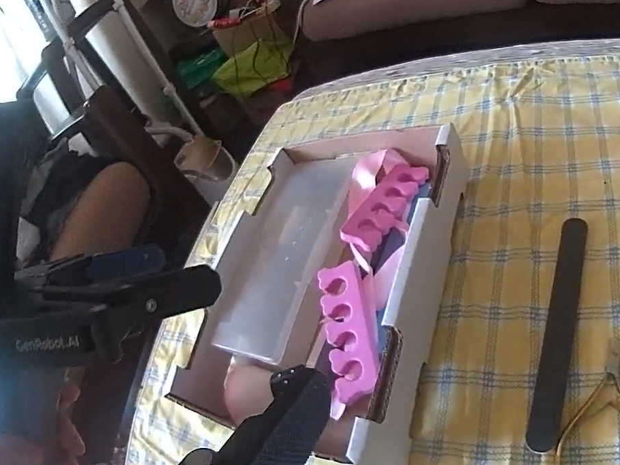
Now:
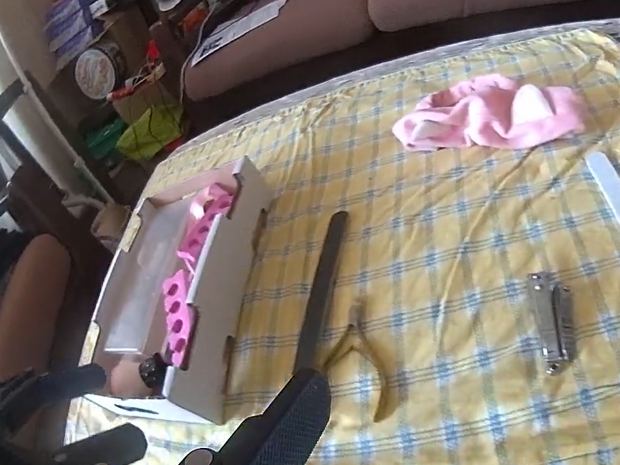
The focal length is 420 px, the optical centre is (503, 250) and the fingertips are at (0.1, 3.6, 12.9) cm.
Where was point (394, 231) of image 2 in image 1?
out of view
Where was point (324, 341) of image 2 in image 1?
[571, 389]
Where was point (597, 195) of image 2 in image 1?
out of view
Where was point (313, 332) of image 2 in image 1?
[555, 375]
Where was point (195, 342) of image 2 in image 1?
[392, 379]
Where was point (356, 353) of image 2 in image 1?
[615, 409]
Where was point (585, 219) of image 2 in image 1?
out of view
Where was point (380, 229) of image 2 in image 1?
out of view
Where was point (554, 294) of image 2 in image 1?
out of view
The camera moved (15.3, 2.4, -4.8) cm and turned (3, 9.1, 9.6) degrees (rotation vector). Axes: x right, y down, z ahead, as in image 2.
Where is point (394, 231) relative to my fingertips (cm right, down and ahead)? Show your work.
In image 1: out of view, so can't triangulate
Estimated depth ≈ 34.9 cm
Right of the camera ≈ -9.3 cm
Down from the camera ≈ -1.6 cm
Offset = (right, down, depth) - fingertips = (-9.3, -1.6, 34.9) - (0.1, 3.6, 12.9) = (-9.4, -5.2, 22.0) cm
If I closed now, would that point be between the fingertips? no
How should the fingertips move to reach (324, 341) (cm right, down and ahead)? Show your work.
In image 1: (571, 389)
Lens distortion: too large to triangulate
Estimated depth ≈ 29.4 cm
Right of the camera ≈ -13.6 cm
Down from the camera ≈ 6.9 cm
Offset = (right, down, depth) - fingertips = (-13.6, 6.9, 29.4) - (0.1, 3.6, 12.9) = (-13.7, 3.3, 16.5) cm
If I closed now, would that point be between the fingertips? no
